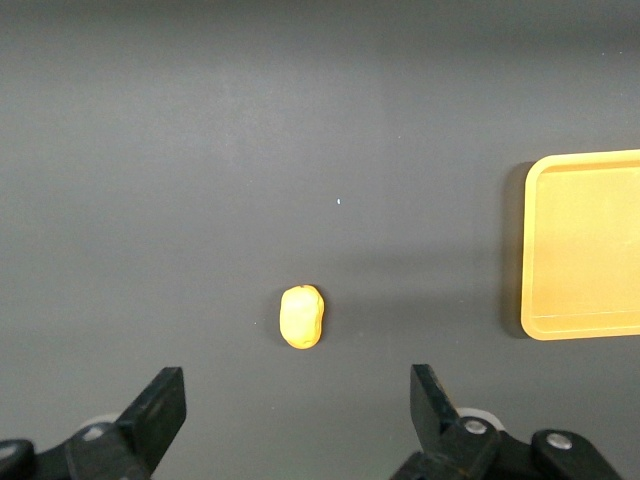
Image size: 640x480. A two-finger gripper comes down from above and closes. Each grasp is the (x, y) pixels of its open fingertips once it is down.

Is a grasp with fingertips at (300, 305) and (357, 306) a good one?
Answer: No

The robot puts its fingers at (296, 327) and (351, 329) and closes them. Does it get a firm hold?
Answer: No

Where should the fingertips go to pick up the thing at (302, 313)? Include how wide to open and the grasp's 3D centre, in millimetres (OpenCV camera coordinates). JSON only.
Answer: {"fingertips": [[274, 313], [329, 315]], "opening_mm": 80, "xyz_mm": [-31, 102, 565]}

